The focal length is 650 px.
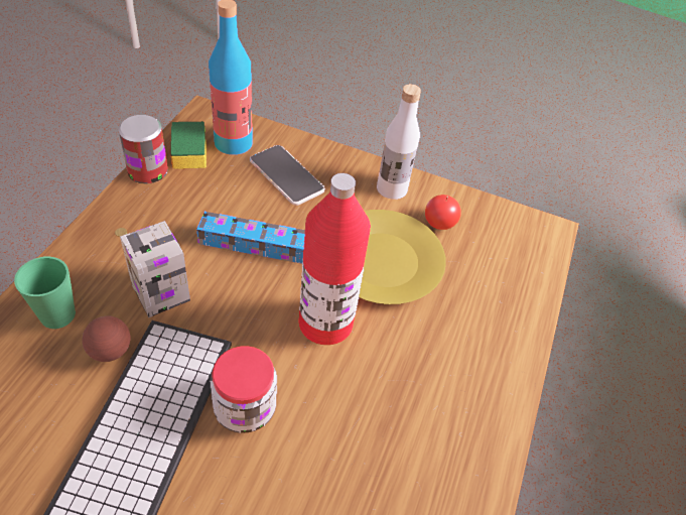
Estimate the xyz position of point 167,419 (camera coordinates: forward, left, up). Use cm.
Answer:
(90.4, 24.2, -22.4)

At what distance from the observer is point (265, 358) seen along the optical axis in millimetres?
888

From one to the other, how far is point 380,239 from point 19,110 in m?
2.01

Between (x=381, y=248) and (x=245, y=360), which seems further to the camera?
(x=381, y=248)

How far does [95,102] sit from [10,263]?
2.801 feet

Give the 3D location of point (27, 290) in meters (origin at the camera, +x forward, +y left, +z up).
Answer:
(0.965, 0.467, -0.049)

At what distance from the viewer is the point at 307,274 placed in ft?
3.01

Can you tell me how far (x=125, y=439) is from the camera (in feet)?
2.89

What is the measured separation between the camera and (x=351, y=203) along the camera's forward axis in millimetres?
828

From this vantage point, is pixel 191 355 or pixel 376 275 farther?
pixel 376 275

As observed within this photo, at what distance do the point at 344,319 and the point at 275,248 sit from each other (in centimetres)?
20.1

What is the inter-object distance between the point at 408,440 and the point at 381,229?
40.1 cm

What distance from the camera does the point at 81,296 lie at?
1.04m

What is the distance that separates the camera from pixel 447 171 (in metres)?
2.55

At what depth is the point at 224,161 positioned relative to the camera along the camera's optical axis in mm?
1272

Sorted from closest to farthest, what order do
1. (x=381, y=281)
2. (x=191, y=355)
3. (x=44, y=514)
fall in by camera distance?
(x=44, y=514), (x=191, y=355), (x=381, y=281)

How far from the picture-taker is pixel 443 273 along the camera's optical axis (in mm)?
1114
